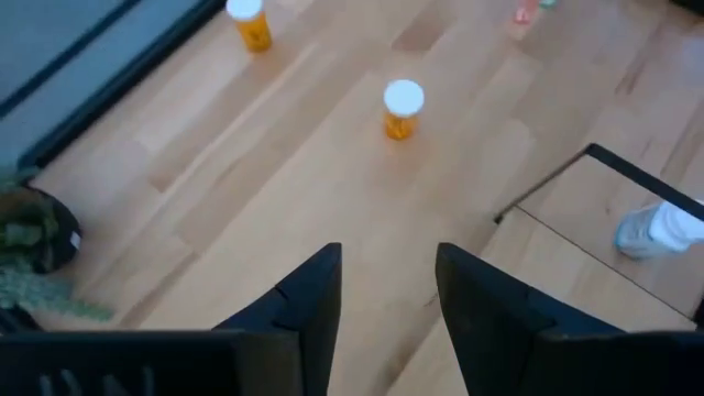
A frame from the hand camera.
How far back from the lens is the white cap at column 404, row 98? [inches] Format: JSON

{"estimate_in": 15.6}

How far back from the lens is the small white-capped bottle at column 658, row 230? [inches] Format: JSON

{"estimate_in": 13.7}

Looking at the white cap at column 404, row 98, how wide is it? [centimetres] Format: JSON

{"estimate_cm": 4.4}

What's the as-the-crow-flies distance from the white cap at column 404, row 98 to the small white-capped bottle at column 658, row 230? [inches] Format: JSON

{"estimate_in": 11.3}

